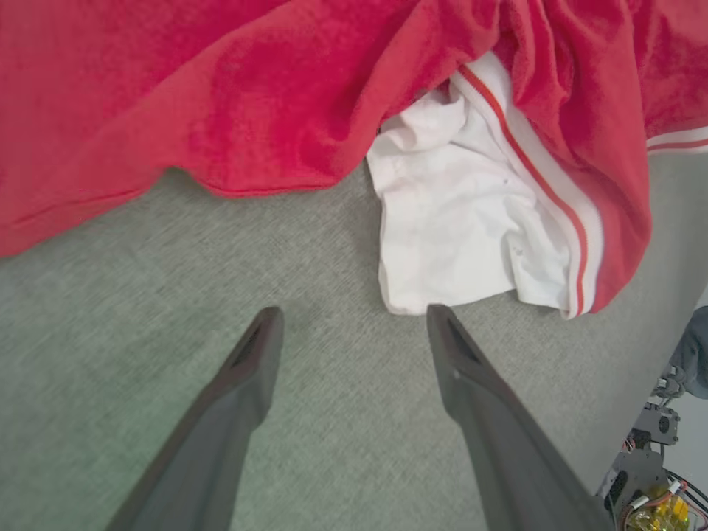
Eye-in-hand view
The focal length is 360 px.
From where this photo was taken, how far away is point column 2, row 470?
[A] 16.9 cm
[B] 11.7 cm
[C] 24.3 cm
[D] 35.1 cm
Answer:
B
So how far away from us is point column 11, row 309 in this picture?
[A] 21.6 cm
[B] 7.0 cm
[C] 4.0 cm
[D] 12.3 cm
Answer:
D
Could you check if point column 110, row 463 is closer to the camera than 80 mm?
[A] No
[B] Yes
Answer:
A
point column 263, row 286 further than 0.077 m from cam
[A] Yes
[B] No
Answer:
A
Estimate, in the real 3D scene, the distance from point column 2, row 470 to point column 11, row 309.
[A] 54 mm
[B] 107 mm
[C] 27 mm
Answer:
A
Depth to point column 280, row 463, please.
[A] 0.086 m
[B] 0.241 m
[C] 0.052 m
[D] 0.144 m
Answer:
D
